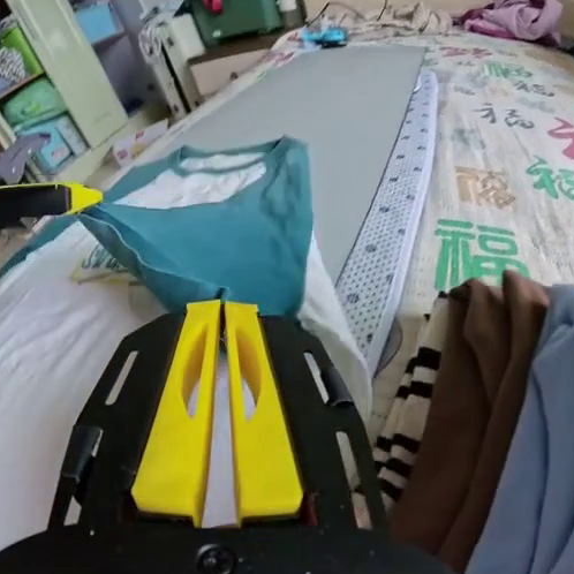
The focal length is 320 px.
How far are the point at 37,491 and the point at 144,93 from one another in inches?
145.62

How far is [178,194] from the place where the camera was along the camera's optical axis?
550 millimetres

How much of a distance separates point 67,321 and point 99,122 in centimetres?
293.8

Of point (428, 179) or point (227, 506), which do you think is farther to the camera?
point (428, 179)

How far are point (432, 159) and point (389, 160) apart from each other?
0.076m

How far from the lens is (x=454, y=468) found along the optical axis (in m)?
0.186

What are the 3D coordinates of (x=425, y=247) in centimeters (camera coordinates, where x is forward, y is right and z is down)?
(38.2, 16.9, -4.9)

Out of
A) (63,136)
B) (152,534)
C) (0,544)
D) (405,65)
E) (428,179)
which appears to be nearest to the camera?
(152,534)

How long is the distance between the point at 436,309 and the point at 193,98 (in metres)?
2.548

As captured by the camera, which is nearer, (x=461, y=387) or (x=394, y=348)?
(x=461, y=387)

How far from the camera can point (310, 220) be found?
16.07 inches

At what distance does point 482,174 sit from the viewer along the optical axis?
18.31 inches

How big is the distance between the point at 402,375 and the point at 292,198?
0.899ft

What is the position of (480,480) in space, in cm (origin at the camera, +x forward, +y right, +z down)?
(16.7, 12.8, 11.4)

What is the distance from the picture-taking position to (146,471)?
0.057 metres

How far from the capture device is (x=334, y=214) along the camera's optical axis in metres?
0.436

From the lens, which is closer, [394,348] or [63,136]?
[394,348]

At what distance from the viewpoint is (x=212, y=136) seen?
28.61 inches

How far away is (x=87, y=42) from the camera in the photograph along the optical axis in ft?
6.631

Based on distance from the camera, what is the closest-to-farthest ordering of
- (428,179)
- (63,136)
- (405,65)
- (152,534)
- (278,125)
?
(152,534) < (428,179) < (278,125) < (405,65) < (63,136)

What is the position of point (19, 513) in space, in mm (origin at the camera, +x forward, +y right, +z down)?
(198, -257, 228)

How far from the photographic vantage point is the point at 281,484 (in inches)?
2.36

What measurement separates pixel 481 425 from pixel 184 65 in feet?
8.563
